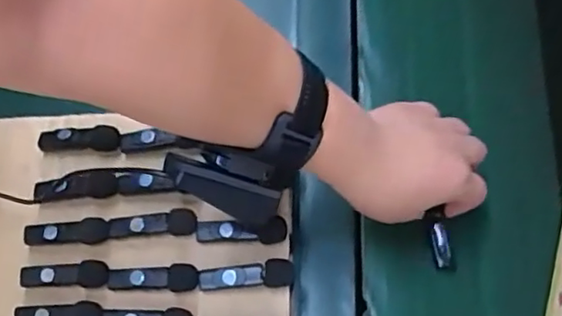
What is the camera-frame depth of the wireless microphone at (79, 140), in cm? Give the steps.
Edge pixels: (38, 138), (121, 138)
Real span across the view ≈ 6.4 cm
Span in pixels = 121 − 38 = 83 px
Focal length ≈ 610 px
Depth = focal length × real span ÷ span in pixels = 610 × 6.4 ÷ 83 = 47.0 cm
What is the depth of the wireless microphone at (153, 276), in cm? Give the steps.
Edge pixels: (108, 277), (198, 277)
Real span across the view ≈ 6.4 cm
Span in pixels = 198 − 108 = 90 px
Depth = focal length × real span ÷ span in pixels = 610 × 6.4 ÷ 90 = 43.4 cm
